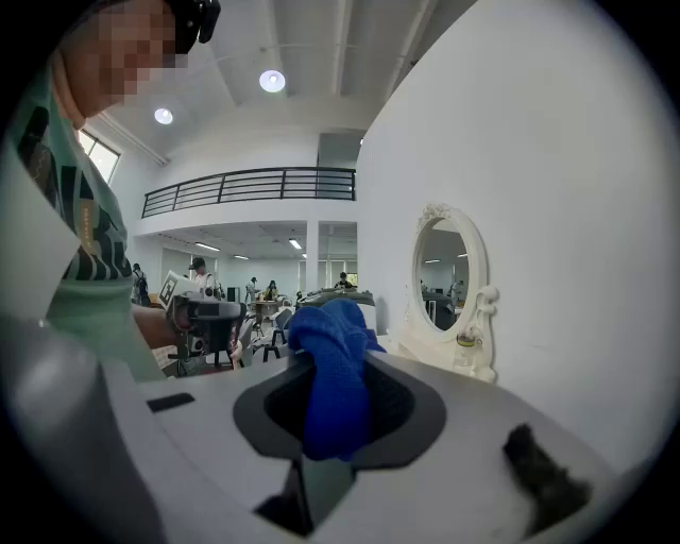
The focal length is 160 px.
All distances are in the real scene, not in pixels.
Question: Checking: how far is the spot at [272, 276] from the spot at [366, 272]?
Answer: 4.64 metres.

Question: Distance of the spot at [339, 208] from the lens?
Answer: 3.02 metres.

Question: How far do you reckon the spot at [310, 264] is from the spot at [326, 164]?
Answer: 2.74 metres.

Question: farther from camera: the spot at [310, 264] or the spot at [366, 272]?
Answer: The spot at [310, 264].

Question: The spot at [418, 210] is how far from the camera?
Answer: 0.92 metres.

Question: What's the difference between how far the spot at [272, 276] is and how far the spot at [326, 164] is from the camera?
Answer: 2.19 metres.

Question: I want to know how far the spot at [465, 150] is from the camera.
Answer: 0.48 metres.

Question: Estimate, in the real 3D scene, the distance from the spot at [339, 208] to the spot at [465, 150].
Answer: 2.72 metres.

